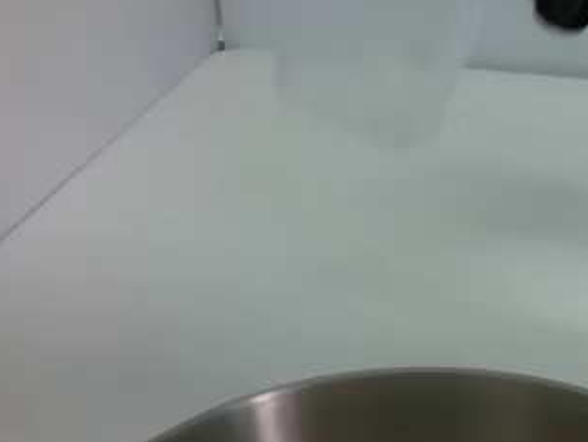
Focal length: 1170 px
Q: Depth comparison between the spot at pixel (x=333, y=333) and the spot at pixel (x=558, y=60): which is farther?
A) the spot at pixel (x=333, y=333) B) the spot at pixel (x=558, y=60)
A: B
Q: Next: the spot at pixel (x=487, y=300) or the spot at pixel (x=535, y=29), which is closer to the camera?
A) the spot at pixel (x=487, y=300) B) the spot at pixel (x=535, y=29)
A: A
Q: Please compare the spot at pixel (x=500, y=22) and the spot at pixel (x=156, y=394) and say which is nearer to the camera.
A) the spot at pixel (x=500, y=22) B) the spot at pixel (x=156, y=394)
A: B
Q: I'd like the distance from the camera to the spot at pixel (x=450, y=104).
A) 463 mm B) 756 mm
A: B
Q: What's the as-the-crow-flies distance from the spot at pixel (x=500, y=22) to the spot at pixel (x=450, y=104)?
A) 76 mm B) 615 mm C) 306 mm D) 152 mm
A: A
Q: From the spot at pixel (x=535, y=29), how far is the spot at pixel (x=333, y=333)?
A) 185 mm B) 332 mm C) 596 mm D) 103 mm
A: B
